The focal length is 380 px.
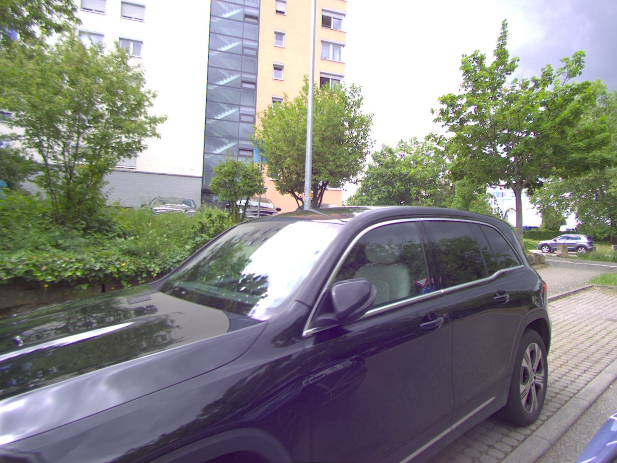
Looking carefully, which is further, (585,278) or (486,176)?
(486,176)

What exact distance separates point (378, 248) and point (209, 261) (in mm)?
1206

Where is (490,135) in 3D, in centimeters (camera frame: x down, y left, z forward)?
(-385, -760, 1576)

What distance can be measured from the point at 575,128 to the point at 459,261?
16649 mm

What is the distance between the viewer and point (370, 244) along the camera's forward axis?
2.62 m

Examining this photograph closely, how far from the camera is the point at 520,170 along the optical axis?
1664 cm

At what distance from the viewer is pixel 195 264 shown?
2681 millimetres

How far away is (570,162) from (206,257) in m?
19.9

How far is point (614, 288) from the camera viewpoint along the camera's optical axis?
9.72 metres

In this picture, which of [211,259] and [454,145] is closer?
[211,259]

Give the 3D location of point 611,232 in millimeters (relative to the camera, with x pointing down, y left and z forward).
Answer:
(153, -33073, 41143)

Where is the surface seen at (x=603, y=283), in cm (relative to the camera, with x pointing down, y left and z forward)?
(136, -804, 1031)

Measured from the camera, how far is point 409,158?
6019cm

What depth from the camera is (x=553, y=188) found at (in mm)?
45322

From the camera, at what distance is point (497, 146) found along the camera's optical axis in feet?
54.9

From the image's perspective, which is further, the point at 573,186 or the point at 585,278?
the point at 573,186

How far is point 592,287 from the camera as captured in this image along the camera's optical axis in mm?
9980

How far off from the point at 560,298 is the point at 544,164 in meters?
11.8

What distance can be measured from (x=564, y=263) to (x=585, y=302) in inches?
363

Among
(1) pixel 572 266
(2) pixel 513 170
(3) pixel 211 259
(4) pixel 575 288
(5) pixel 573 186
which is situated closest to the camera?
(3) pixel 211 259

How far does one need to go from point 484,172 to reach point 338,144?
11.4 metres

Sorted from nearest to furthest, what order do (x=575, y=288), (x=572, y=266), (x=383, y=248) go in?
(x=383, y=248), (x=575, y=288), (x=572, y=266)

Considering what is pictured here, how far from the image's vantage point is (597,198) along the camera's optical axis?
154ft
